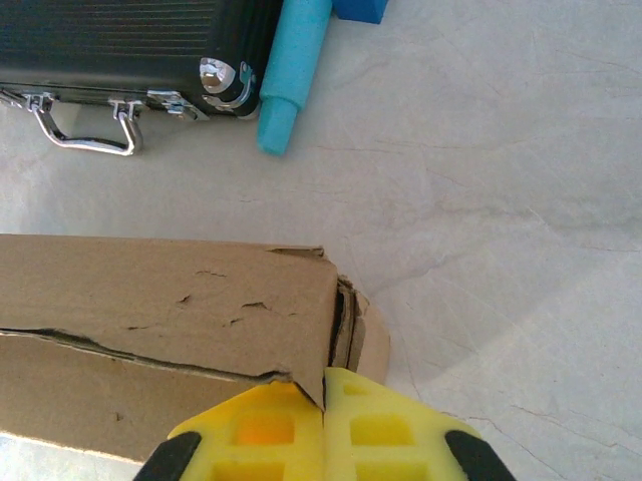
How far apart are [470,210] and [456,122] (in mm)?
58

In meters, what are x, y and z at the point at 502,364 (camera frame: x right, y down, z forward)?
(0.107, 0.070, 0.225)

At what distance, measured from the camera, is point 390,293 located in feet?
0.816

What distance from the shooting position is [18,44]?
0.944ft

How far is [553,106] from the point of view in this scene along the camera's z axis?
23.4 centimetres

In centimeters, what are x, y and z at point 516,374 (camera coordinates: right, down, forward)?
(11.3, 7.5, 22.2)

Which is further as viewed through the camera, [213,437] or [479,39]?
[479,39]

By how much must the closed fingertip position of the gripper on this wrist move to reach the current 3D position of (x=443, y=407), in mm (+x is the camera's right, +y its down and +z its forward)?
(74, 63, 138)

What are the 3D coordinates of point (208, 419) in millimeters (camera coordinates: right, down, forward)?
(-19, 31, 68)

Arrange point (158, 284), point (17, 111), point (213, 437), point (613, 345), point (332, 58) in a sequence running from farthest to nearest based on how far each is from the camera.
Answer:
point (17, 111) > point (332, 58) > point (613, 345) > point (158, 284) > point (213, 437)

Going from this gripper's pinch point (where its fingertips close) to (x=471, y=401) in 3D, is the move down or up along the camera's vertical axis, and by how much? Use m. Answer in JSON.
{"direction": "down", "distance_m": 0.057}

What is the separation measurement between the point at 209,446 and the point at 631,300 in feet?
0.783

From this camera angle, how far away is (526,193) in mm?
233

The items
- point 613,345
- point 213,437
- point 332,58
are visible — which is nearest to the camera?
point 213,437

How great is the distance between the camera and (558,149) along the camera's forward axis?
0.755 feet

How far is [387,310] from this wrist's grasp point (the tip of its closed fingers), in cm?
16.1

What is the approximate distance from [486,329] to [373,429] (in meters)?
0.182

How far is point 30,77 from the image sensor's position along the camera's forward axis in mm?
292

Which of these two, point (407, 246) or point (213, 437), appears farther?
point (407, 246)

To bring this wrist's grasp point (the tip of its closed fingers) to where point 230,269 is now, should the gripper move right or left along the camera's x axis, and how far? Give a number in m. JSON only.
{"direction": "left", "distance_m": 0.021}

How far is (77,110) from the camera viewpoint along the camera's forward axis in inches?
13.76

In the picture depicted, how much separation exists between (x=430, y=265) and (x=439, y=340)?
0.150 ft

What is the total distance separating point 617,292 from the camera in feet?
0.697

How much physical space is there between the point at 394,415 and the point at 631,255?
21.4 centimetres

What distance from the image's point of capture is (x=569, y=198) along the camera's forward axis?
8.87 inches

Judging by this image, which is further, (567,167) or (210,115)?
(210,115)

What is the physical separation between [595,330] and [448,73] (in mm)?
177
